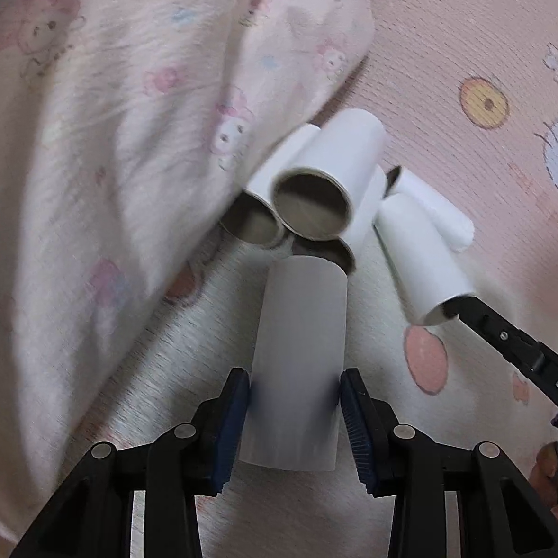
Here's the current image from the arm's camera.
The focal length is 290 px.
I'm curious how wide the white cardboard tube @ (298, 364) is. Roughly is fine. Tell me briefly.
0.04 meters

